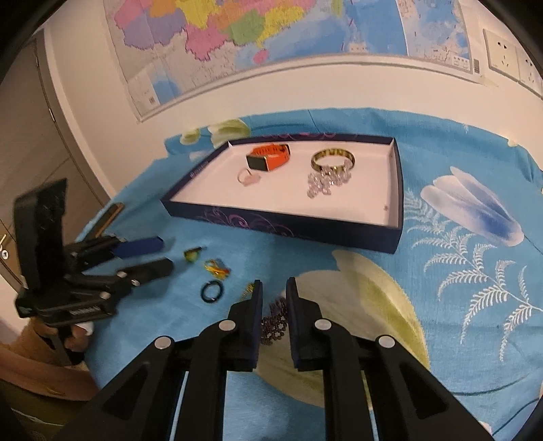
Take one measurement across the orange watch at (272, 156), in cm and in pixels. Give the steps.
True size: about 6.6 cm
Opposite edges: (247, 161), (290, 154)
Size in the image = sqrt((290 - 247)^2 + (161 - 154)^2) = 44 px
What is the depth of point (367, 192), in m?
0.216
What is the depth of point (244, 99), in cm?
39.2
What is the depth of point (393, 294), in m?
0.131
